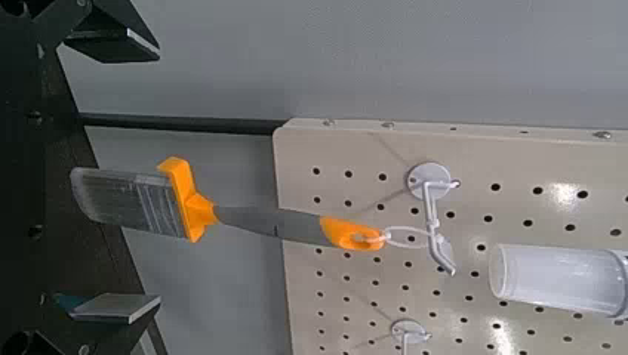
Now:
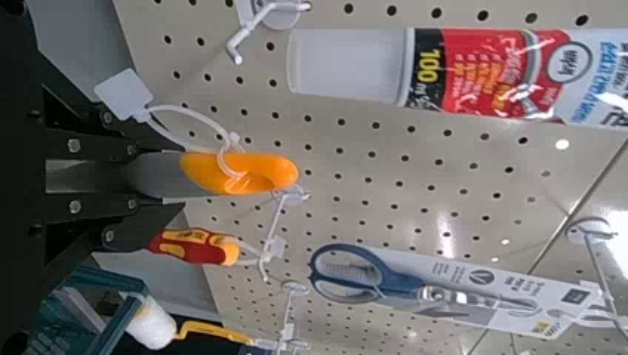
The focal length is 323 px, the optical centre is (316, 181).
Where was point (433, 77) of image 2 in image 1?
out of view
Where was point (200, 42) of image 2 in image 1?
[348, 203]
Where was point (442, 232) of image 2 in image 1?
out of view
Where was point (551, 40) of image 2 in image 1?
out of view
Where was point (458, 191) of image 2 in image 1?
[600, 345]
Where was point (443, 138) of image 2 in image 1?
hidden
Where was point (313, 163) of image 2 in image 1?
[438, 307]
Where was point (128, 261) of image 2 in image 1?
out of view
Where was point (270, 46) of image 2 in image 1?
[414, 211]
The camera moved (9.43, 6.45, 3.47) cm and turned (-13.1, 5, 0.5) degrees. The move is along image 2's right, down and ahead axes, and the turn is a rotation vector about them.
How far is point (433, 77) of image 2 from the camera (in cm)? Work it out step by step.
Same point in image 1: out of view, so can't triangulate
Depth ≈ 13.4 cm
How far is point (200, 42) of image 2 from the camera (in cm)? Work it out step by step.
Same point in image 1: (348, 203)
Lens distortion: small
Corrected for the turn = (348, 203) rotated by (13.1, -5, -0.5) degrees = (320, 129)
Parallax in x = 320 − 200 = 120 px
Pixels from centre = 320 − 316 = 4 px
Depth = (focal length × move right − pixels from centre × move ahead) / parallax = (323 × 9.43 − 4 × 3.47) / 120 = (3045.89 − 13.88) / 120 = 3032.01 / 120 = 25.3 cm
